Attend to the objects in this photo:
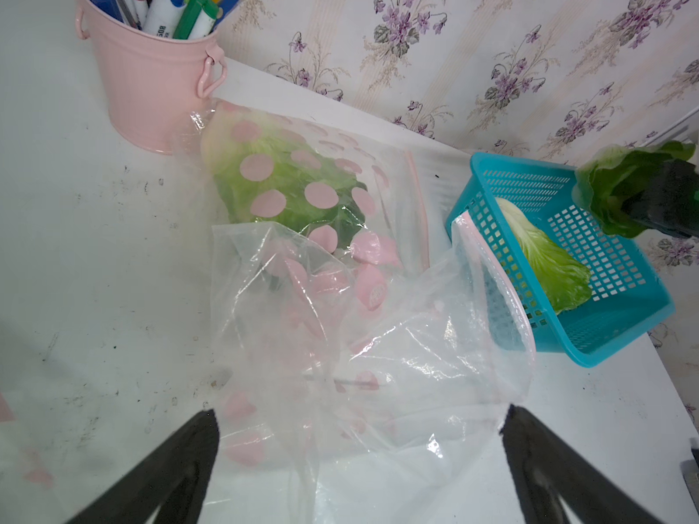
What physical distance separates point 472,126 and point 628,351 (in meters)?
0.497

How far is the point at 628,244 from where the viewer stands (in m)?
0.480

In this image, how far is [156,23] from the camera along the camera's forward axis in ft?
0.760

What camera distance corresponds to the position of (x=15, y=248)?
229 millimetres

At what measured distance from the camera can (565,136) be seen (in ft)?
2.040

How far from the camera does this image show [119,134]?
0.976ft

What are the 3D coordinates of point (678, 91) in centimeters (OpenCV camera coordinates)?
(65.3, -31.5, 54.6)

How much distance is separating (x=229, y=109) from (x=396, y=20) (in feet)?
0.970

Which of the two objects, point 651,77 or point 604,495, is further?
point 651,77

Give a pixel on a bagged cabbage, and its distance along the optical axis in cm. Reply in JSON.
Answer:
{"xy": [284, 181], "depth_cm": 22.5}

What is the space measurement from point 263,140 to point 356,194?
0.289 ft

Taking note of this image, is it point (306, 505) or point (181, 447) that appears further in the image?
point (306, 505)

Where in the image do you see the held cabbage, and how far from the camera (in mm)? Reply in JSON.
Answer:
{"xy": [615, 181], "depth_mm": 361}

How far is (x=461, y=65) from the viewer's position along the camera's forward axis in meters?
0.474

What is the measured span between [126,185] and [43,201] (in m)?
0.056

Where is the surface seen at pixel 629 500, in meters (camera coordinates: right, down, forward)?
(0.058, 0.046, 0.059)

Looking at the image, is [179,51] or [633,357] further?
[633,357]

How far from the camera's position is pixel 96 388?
214mm

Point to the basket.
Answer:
(621,326)

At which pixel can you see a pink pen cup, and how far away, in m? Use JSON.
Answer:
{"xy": [152, 90], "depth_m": 0.252}

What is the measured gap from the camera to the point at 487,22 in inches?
16.75

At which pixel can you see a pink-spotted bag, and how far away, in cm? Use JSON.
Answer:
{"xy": [384, 149], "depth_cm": 46.9}
